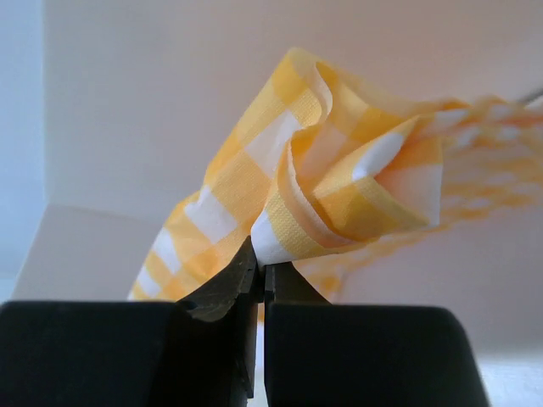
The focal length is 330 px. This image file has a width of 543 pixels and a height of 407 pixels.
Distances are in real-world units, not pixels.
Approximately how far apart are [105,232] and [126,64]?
0.55 metres

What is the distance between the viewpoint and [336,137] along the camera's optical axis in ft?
0.41

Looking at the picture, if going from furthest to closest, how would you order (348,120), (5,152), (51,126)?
(5,152) > (51,126) > (348,120)

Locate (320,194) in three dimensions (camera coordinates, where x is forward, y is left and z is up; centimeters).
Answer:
(11.0, -1.4, 0.2)

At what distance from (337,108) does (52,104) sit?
47.6 cm

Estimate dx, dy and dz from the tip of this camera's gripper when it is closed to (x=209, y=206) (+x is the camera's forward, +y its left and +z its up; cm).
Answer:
(1.6, 2.9, 1.6)

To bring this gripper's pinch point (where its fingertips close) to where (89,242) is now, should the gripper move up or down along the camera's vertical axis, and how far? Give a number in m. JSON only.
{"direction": "down", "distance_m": 0.079}

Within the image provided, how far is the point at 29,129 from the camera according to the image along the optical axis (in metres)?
0.50

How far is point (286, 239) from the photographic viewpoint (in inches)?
4.32

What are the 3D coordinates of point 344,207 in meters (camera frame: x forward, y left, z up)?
(0.108, -0.021, -0.002)

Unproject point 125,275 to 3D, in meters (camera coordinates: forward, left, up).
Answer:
(0.805, 0.375, -0.182)

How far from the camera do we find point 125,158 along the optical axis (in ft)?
1.85

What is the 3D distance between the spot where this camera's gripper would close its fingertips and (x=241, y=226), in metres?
0.02

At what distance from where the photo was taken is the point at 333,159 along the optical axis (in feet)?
0.40

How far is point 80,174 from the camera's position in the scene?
0.61 metres

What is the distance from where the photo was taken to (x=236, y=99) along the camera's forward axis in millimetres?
435

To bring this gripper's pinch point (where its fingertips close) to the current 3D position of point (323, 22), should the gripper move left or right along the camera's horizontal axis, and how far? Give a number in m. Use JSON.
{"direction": "right", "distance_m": 0.051}

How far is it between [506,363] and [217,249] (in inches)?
14.89

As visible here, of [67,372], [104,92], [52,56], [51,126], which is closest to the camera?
[67,372]

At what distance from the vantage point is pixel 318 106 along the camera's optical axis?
0.13m

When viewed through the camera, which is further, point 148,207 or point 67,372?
point 148,207

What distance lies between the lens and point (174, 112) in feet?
1.50

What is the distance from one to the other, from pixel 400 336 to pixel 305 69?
120mm

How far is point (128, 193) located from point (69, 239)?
0.24 metres

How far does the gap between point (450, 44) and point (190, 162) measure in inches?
16.31

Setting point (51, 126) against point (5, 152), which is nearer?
point (51, 126)

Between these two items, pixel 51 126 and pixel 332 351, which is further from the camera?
pixel 51 126
